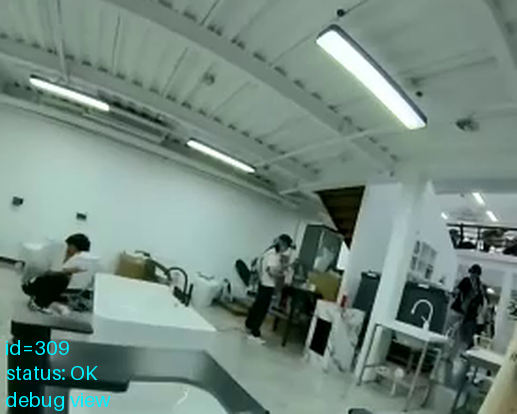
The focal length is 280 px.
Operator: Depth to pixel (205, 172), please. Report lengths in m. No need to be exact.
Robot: 5.5 meters
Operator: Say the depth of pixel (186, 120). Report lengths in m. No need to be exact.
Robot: 4.5 meters
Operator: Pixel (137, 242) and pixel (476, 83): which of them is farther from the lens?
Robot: pixel (137, 242)
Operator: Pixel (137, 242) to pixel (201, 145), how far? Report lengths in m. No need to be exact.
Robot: 2.0 meters
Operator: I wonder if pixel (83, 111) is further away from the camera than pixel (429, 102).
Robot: yes
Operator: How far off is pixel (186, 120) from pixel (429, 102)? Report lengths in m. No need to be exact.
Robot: 3.4 meters
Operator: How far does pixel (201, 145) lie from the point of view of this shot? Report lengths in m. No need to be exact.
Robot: 5.0 meters
